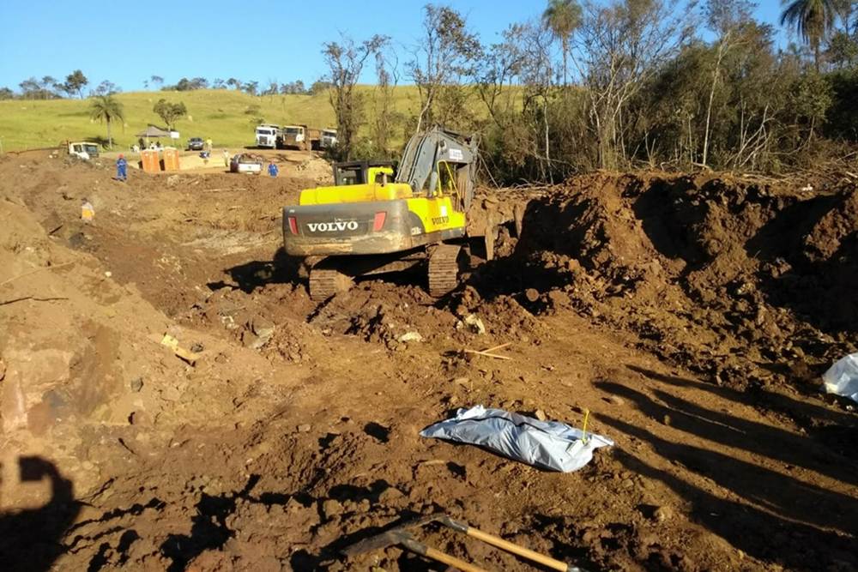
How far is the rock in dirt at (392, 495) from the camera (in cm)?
421.1
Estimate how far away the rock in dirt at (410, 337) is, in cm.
792.6
